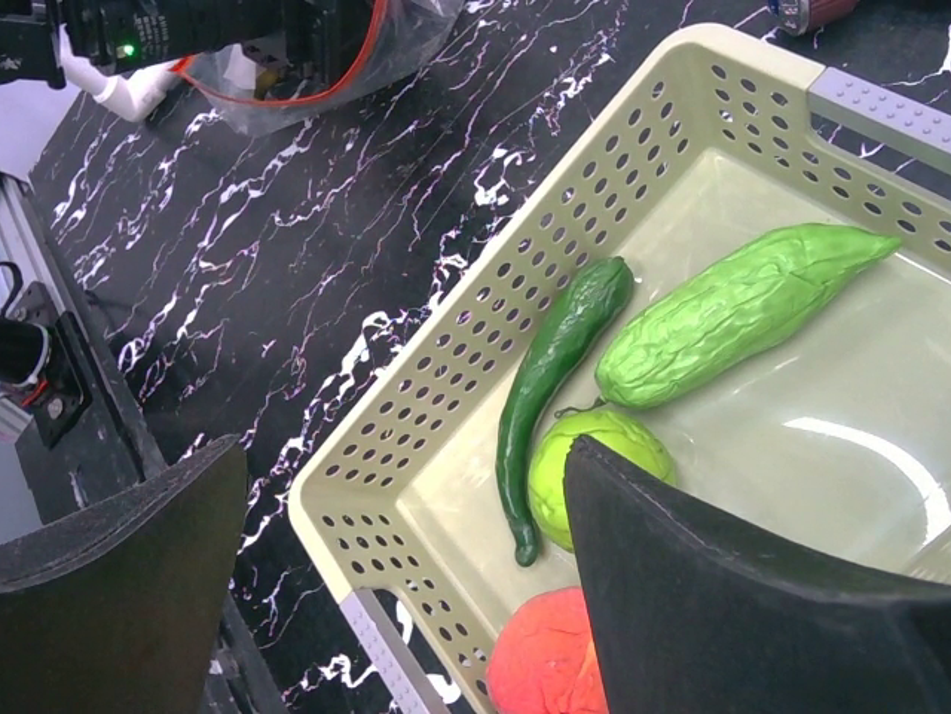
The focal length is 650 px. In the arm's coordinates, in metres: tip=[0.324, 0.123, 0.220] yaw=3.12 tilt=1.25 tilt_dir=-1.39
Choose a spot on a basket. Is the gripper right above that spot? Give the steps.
Basket: pixel (855, 439)
Spot straight below the gripper: (624, 514)
Error right in the image ≈ 0.101 m
Error up in the image ≈ 0.024 m
Image right, in the arm's axes = (cos(yaw), sin(yaw)) = (cos(3.12), sin(3.12)) = (-1.000, 0.022)
Image up, in the arm's axes = (-sin(yaw), cos(yaw)) = (-0.022, -1.000)
Move = error right * image right + error up * image up = 0.101 * (-1.000, 0.022) + 0.024 * (-0.022, -1.000) = (-0.102, -0.022) m
Goal = tip + move = (0.324, 0.123) + (-0.102, -0.022) = (0.222, 0.101) m
Length of the move = sqrt((-0.102)^2 + (-0.022)^2) = 0.104 m
Lined up (within 0.02 m)? 0.104 >= 0.02, so no
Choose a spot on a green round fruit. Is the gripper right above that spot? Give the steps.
Green round fruit: pixel (627, 435)
Spot straight below the gripper: (624, 514)
Error right in the image ≈ 0.017 m
Error up in the image ≈ 0.027 m
Image right, in the arm's axes = (cos(yaw), sin(yaw)) = (cos(3.12), sin(3.12)) = (-1.000, 0.022)
Image up, in the arm's axes = (-sin(yaw), cos(yaw)) = (-0.022, -1.000)
Move = error right * image right + error up * image up = 0.017 * (-1.000, 0.022) + 0.027 * (-0.022, -1.000) = (-0.018, -0.027) m
Goal = tip + move = (0.324, 0.123) + (-0.018, -0.027) = (0.306, 0.096) m
Length of the move = sqrt((-0.018)^2 + (-0.027)^2) = 0.032 m
Lined up (within 0.02 m)? 0.032 >= 0.02, so no
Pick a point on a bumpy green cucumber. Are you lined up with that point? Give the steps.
Bumpy green cucumber: pixel (746, 304)
Spot straight below the gripper: (624, 514)
Error right in the image ≈ 0.070 m
Error up in the image ≈ 0.079 m
Image right, in the arm's axes = (cos(yaw), sin(yaw)) = (cos(3.12), sin(3.12)) = (-1.000, 0.022)
Image up, in the arm's axes = (-sin(yaw), cos(yaw)) = (-0.022, -1.000)
Move = error right * image right + error up * image up = 0.070 * (-1.000, 0.022) + 0.079 * (-0.022, -1.000) = (-0.072, -0.077) m
Goal = tip + move = (0.324, 0.123) + (-0.072, -0.077) = (0.252, 0.046) m
Length of the move = sqrt((-0.072)^2 + (-0.077)^2) = 0.105 m
Lined up (within 0.02 m)? 0.105 >= 0.02, so no
